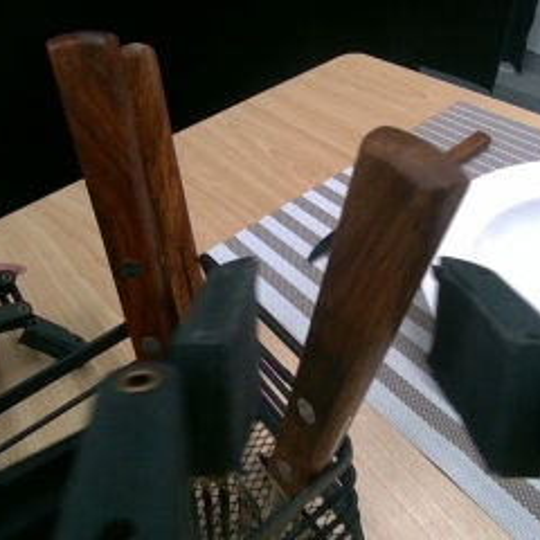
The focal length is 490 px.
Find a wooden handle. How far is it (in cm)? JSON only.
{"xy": [86, 50], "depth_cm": 11.4}
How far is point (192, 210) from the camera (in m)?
0.414
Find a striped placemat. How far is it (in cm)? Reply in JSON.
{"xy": [406, 399], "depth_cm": 27.0}
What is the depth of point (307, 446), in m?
0.116
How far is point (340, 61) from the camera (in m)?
0.586
